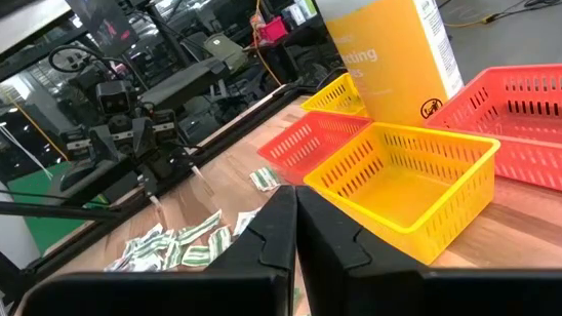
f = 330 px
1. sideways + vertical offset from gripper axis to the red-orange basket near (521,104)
0.251 m right, 0.028 m down
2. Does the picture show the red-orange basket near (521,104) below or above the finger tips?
above
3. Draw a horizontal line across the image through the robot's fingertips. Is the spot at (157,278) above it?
no
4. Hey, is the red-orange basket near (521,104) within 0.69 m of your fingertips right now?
yes
